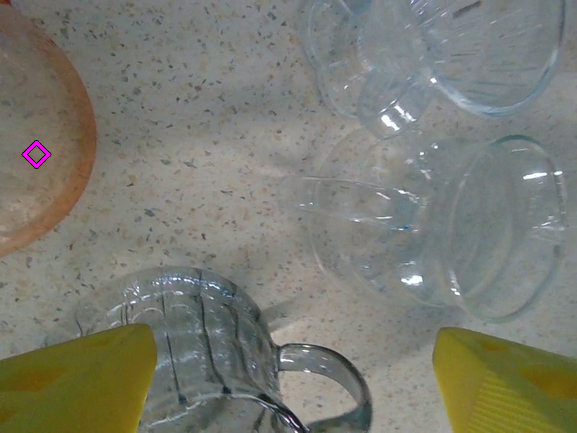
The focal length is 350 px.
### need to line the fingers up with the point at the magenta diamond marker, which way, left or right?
left

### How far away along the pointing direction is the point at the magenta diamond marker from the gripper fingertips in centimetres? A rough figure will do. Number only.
8

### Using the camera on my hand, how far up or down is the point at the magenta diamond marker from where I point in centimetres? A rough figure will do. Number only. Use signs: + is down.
-3

